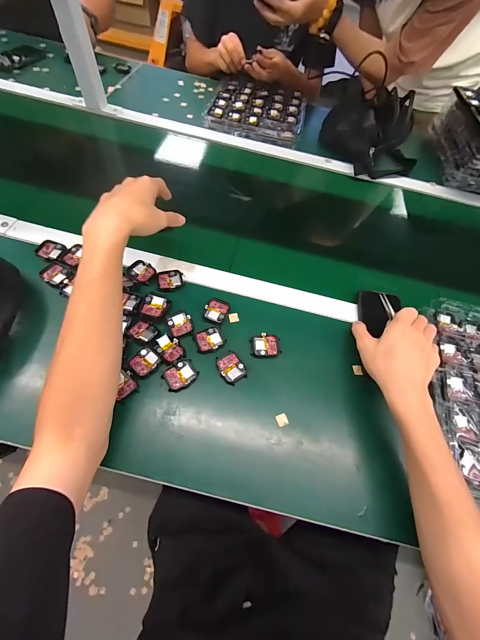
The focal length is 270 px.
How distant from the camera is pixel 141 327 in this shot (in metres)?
0.416

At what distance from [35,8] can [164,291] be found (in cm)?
112.5

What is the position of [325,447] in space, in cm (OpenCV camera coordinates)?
(11.9, 17.8, 37.3)

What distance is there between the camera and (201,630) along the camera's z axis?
36.8 cm

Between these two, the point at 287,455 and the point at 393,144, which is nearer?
the point at 287,455

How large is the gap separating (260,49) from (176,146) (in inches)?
14.30

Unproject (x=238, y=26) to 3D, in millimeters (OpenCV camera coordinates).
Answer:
(-4, -915, 832)

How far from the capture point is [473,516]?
0.908 feet

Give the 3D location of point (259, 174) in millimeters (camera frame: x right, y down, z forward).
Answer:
(74, -566, 1040)

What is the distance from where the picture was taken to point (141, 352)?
0.393 metres

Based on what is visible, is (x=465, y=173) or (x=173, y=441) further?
(x=465, y=173)

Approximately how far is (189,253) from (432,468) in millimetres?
536

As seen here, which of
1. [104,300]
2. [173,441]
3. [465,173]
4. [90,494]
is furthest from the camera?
[90,494]

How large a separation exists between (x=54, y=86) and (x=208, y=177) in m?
0.494

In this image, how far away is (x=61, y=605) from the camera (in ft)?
0.716

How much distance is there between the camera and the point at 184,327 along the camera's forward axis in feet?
1.391

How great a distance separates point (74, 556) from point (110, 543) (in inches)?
3.98

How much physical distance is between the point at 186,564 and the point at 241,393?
0.273 meters

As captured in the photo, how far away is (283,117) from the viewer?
73.6 centimetres

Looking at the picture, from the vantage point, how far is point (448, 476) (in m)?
0.291

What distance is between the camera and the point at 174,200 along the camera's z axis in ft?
3.356

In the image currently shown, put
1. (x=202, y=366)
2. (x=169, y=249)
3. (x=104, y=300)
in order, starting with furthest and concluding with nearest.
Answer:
(x=169, y=249), (x=202, y=366), (x=104, y=300)
